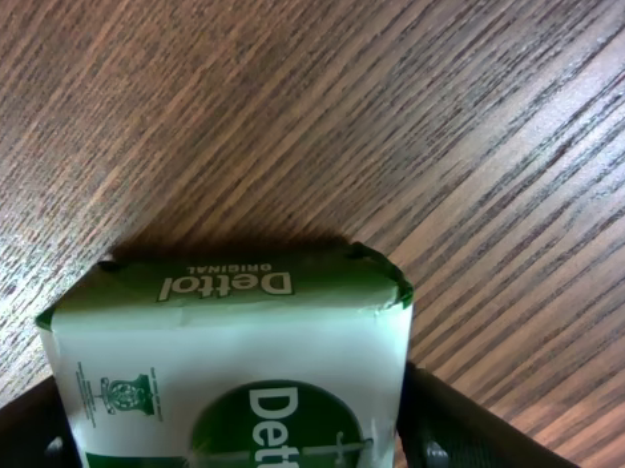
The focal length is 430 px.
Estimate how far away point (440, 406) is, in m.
0.074
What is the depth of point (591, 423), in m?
0.098
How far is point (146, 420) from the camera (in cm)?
6.6
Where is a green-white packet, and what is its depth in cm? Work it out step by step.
Pixel: (228, 359)
Endpoints: (47, 355), (406, 355)
Span in pixels = 406 − 47 = 359 px
Real span ≈ 5.4 cm
Distance from the camera = focal length × real span / span in pixels = 430 × 5.4 / 359 = 6.5 cm
